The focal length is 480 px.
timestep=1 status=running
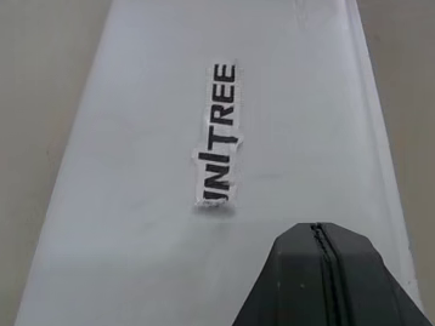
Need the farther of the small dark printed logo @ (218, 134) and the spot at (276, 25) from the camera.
the spot at (276, 25)
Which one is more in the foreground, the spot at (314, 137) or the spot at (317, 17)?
the spot at (314, 137)
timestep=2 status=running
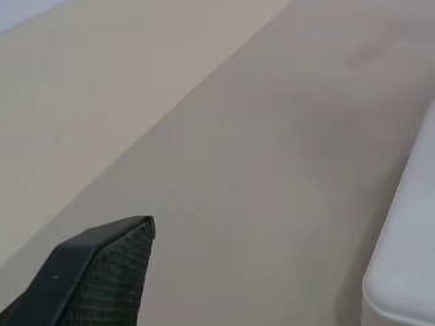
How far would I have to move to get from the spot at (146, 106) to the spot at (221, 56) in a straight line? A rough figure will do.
119 mm
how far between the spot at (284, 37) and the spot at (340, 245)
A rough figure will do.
351 mm
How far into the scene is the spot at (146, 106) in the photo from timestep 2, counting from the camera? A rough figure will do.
430 mm
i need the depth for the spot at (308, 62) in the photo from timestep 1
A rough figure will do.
136 mm
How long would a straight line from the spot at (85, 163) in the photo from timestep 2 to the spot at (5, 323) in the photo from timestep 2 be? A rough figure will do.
306 mm
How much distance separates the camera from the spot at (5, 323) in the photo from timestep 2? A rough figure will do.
64 mm
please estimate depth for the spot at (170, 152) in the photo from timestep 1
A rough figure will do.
125 mm
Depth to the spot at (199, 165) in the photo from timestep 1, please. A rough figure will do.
120 mm
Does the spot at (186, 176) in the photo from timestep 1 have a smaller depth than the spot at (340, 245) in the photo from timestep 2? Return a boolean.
true
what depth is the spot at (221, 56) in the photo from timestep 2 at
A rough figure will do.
508 mm
